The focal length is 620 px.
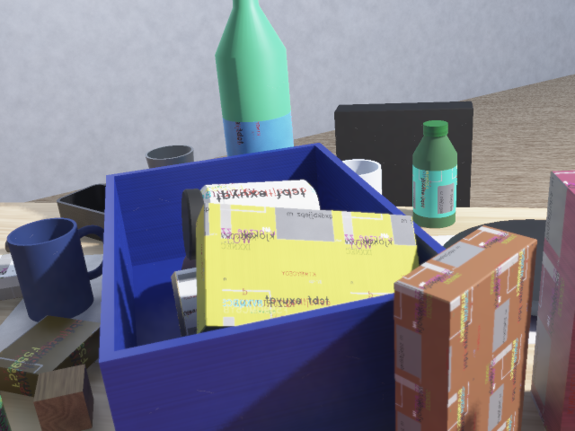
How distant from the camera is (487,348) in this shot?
361 millimetres

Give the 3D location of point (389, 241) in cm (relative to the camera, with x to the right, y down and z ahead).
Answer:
(8.1, 2.0, 49.0)

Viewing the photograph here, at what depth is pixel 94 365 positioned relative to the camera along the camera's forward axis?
57.9 centimetres

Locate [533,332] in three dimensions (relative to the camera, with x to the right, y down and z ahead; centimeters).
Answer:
(22.7, 10.8, 56.9)

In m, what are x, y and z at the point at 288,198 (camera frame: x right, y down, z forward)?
(0.001, -0.015, 0.551)

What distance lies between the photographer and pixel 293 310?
1.453 ft

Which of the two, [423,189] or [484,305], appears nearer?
[484,305]

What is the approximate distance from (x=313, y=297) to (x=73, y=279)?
1.036 feet

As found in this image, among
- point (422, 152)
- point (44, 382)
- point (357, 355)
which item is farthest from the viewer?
point (422, 152)

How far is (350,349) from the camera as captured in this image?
1.378 ft

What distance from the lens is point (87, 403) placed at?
1.630ft

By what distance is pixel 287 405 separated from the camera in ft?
1.39

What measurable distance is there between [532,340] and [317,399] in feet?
0.79

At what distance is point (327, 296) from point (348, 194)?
0.23 meters

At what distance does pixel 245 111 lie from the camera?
747mm

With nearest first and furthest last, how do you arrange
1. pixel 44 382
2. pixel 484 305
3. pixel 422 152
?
pixel 484 305 < pixel 44 382 < pixel 422 152

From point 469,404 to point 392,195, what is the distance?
1.96 meters

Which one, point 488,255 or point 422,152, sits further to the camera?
point 422,152

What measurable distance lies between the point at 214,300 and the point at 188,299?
124mm

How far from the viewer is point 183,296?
54.6 centimetres

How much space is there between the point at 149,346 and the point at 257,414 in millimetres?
91

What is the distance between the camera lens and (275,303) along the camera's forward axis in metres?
0.44
